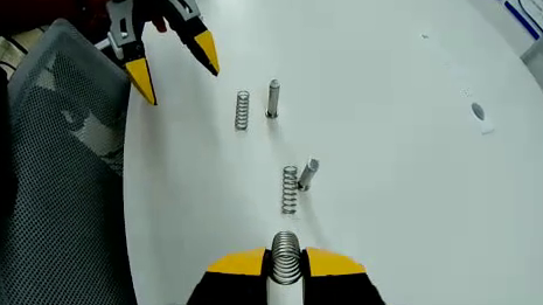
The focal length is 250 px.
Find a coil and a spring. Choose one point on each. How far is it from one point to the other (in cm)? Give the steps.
Coil: at (289, 203), depth ≈ 25.8 cm
Spring: at (286, 248), depth ≈ 11.8 cm
Offset across the image ≈ 1.6 cm
Depth offset = 25.8 - 11.8 = 14.0 cm
Distance = sqrt(offset across the image^2 + depth offset^2) = sqrt(1.6^2 + 14.0^2) = 14.1 cm
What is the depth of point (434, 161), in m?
0.306
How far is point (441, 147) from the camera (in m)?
0.320
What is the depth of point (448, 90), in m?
0.389
